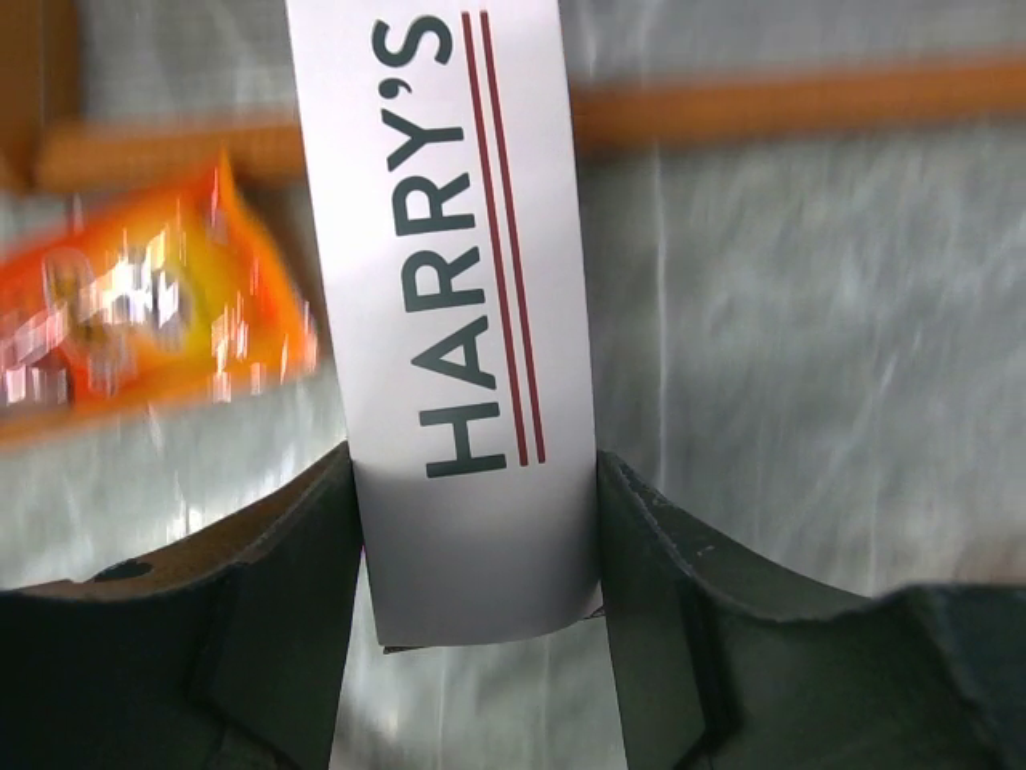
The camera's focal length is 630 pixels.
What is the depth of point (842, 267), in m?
0.228
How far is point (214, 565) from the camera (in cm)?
7.8
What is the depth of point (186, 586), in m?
0.066
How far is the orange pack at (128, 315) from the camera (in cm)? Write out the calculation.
Actual size ≈ 6.3 cm
Edge pixels: (87, 221), (166, 401)
Apparent size = √((166 − 87)² + (401 − 221)²) = 197 px
Depth = focal length × actual size / apparent size = 630 × 6.3 / 197 = 20.1 cm
